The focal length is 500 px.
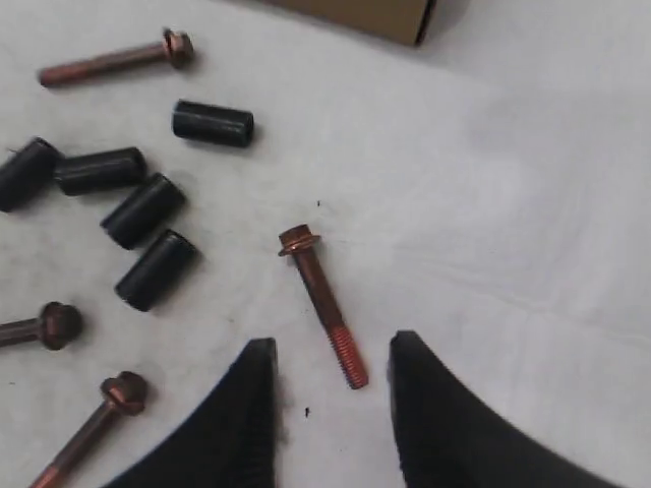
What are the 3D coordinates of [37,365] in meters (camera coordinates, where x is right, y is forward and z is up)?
(-0.115, 0.198, -0.056)

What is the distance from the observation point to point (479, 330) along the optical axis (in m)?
0.199

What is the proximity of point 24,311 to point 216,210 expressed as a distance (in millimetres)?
85

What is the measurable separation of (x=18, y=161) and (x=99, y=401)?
98 millimetres

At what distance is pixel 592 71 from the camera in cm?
21.1

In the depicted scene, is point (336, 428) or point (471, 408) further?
point (336, 428)

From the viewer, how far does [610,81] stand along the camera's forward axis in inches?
8.27

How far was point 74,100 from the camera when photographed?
0.690ft

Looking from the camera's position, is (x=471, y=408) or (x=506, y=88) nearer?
(x=471, y=408)

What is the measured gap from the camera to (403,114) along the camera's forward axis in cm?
20.9

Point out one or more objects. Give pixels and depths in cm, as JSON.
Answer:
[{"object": "lower-centre bolt", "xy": [320, 303], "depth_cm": 19.2}]

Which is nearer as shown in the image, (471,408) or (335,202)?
(471,408)

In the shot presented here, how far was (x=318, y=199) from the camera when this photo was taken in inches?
8.06

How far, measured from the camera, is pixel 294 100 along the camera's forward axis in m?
0.210

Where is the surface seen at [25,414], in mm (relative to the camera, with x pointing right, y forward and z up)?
(-118, 196, -75)

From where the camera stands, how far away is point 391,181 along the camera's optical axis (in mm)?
206

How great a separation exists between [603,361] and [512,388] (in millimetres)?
38

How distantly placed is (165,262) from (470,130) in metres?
0.133
